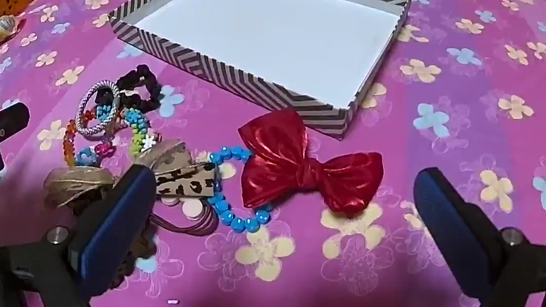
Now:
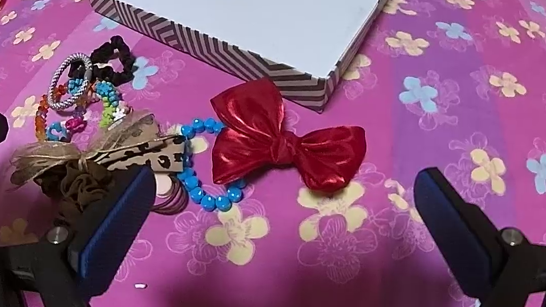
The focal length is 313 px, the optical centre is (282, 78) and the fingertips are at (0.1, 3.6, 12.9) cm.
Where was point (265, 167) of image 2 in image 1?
[290, 192]
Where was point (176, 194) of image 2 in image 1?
[207, 217]
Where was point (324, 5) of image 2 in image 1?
[341, 35]
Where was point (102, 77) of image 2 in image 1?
[129, 105]
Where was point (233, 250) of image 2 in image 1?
[261, 268]
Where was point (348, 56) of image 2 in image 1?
[366, 85]
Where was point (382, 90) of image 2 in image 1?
[397, 117]
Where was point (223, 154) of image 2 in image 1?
[252, 180]
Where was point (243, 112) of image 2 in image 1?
[269, 140]
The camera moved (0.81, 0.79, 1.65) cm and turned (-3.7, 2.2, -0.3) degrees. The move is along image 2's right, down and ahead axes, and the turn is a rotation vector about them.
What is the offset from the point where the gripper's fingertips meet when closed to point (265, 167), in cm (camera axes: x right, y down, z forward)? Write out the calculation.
In image 1: (290, 192)
Lens distortion: too large to triangulate
Depth ≈ 20.3 cm
Right of the camera = (x - centre x) * depth / focal length = (265 - 282) * 20.3 / 313 = -1.1 cm
Down from the camera = (y - centre y) * depth / focal length = (167 - 78) * 20.3 / 313 = 5.8 cm
From the fingertips = (right, down, depth) - fingertips = (-1.1, 5.8, 20.3) - (0.1, 3.6, 12.9) = (-1.2, 2.2, 7.4) cm
Between the fingers? no
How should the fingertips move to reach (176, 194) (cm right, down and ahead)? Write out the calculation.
In image 1: (207, 217)
Lens distortion: too large to triangulate
Depth ≈ 18.1 cm
Right of the camera ≈ -6.7 cm
Down from the camera ≈ 7.4 cm
From the fingertips = (right, down, depth) - fingertips = (-6.7, 7.4, 18.1) - (0.1, 3.6, 12.9) = (-6.8, 3.8, 5.2) cm
Between the fingers? no
